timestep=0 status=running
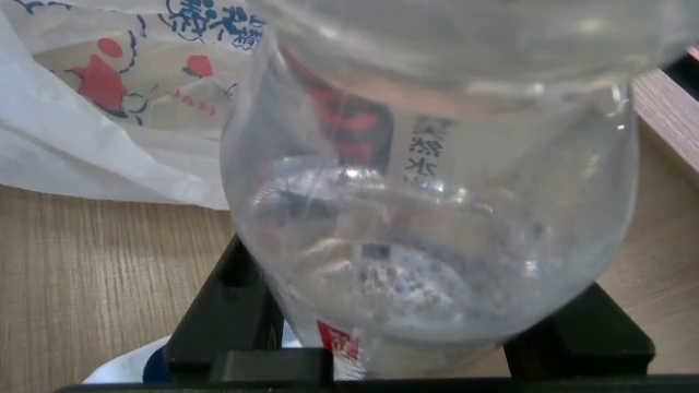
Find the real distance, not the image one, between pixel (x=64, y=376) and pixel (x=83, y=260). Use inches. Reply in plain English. As the crow flies, pixel (x=64, y=376) to pixel (x=83, y=260) is 2.4 inches.
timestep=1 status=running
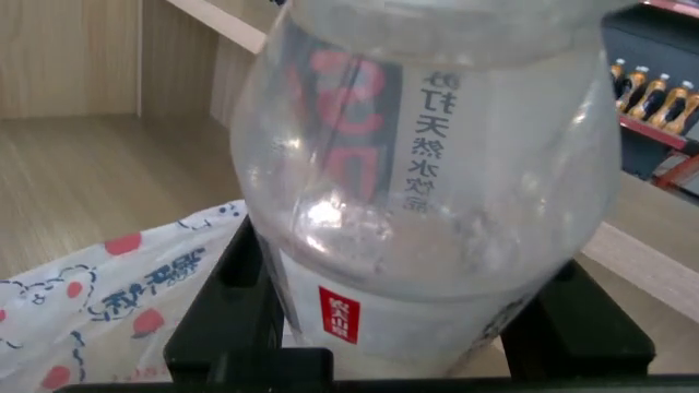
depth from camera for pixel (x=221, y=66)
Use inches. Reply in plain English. From where the picture was taken, pixel (x=221, y=66) is about 28.3 inches away.
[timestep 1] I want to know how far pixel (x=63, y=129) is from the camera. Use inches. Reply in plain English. Looking through the camera, pixel (x=63, y=129) is about 23.3 inches away.
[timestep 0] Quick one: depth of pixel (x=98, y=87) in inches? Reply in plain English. The depth of pixel (x=98, y=87) is 10.5 inches.
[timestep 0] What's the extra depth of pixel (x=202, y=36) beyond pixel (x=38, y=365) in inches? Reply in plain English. The front-to-back separation from pixel (x=38, y=365) back to pixel (x=202, y=36) is 6.0 inches.
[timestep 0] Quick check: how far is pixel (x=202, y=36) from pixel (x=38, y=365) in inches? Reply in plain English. The Euclidean distance from pixel (x=202, y=36) to pixel (x=38, y=365) measures 10.5 inches.
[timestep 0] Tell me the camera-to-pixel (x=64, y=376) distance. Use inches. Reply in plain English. The camera is separated from pixel (x=64, y=376) by 6.5 inches.
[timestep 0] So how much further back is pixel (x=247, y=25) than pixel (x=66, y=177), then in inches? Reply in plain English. Measured from the camera, pixel (x=247, y=25) sits behind pixel (x=66, y=177) by 4.8 inches.
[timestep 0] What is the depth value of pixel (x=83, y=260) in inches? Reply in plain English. From where the picture was taken, pixel (x=83, y=260) is about 7.8 inches away.
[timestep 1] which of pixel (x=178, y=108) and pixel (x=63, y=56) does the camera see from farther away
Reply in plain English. Checking pixel (x=178, y=108) against pixel (x=63, y=56), the farther from the camera turns out to be pixel (x=178, y=108).
